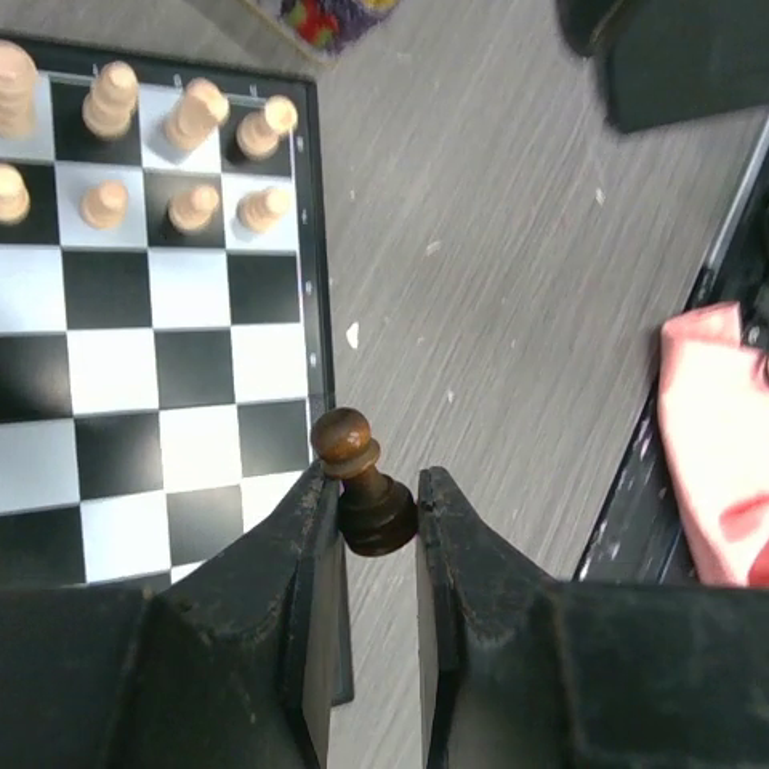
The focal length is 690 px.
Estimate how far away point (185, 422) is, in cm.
27.9
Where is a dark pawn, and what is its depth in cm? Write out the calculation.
Location: (377, 511)
Opposite edges: (341, 409), (389, 553)
Apparent size = sqrt((389 - 341)^2 + (553 - 409)^2) = 152 px
Physical size: about 2.9 cm
Distance = focal length * physical size / apparent size = 690 * 2.9 / 152 = 13.2 cm
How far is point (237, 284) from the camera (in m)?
0.290
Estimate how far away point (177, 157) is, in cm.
27.7
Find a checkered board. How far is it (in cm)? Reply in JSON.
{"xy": [13, 401], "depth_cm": 25.0}
